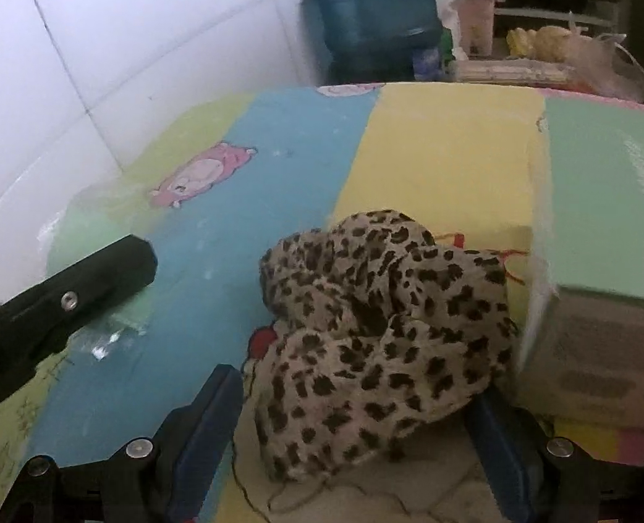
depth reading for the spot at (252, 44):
53.6 centimetres
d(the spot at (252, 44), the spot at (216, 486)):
60.6 centimetres
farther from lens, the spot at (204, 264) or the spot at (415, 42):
the spot at (415, 42)
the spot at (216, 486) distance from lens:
11.5 centimetres
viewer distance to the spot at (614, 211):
6.8 centimetres
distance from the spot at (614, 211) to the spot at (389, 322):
7.4 centimetres
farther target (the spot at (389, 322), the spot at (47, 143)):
the spot at (47, 143)
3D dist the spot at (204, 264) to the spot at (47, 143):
22.4 centimetres
